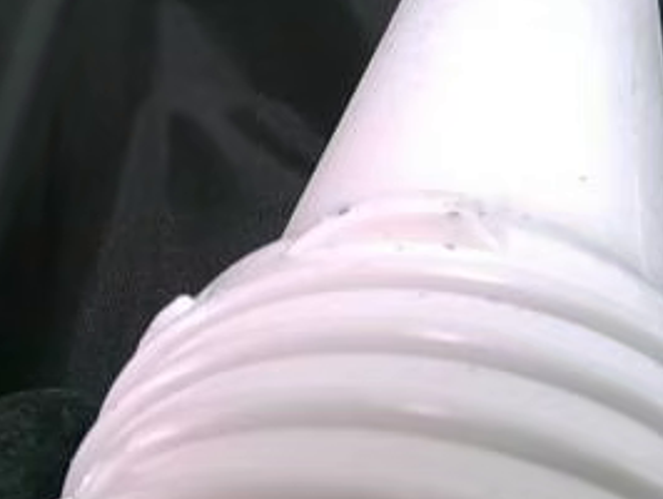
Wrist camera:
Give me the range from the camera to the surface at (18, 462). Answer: 6.9 centimetres
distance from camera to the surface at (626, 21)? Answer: 11.4 centimetres
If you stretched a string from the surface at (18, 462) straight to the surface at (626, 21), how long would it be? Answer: 8.1 centimetres
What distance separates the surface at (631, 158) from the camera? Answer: 9.2 centimetres
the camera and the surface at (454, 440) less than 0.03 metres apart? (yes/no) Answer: No
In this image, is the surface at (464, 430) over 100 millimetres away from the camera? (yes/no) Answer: No
